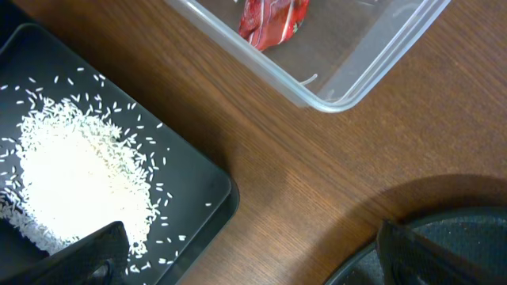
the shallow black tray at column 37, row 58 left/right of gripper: Left.
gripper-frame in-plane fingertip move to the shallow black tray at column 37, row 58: Left by 7.9 inches; up by 1.5 inches.
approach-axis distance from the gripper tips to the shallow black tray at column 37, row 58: 6.9 inches.
